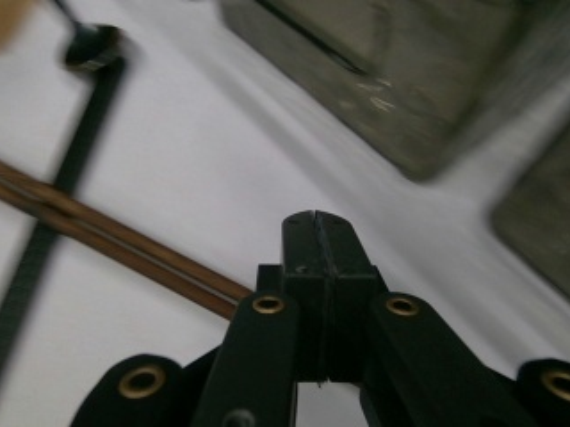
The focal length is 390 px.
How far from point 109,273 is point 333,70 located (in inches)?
4.55

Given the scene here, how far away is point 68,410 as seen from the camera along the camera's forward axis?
119 mm

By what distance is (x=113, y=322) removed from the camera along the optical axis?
13.2 cm

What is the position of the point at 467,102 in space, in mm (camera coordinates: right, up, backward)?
(56, 34, -119)

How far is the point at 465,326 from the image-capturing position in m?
0.126

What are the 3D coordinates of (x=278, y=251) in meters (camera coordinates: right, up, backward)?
(-0.002, -0.014, -0.143)

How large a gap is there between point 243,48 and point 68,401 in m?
0.172

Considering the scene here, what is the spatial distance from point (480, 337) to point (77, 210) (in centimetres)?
15.3

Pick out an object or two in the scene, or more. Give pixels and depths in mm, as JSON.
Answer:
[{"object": "brown chopsticks", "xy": [77, 214], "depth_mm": 151}]

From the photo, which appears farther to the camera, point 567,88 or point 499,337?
point 567,88

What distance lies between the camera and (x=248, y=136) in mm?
170

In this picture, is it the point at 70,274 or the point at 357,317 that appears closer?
the point at 357,317

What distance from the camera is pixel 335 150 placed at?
0.538 ft

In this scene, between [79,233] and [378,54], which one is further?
[79,233]

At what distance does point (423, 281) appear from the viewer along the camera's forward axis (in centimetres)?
13.5

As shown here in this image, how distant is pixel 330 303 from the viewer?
7.3cm

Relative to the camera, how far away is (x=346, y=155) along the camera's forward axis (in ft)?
0.533

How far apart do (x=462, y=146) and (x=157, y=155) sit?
0.124m
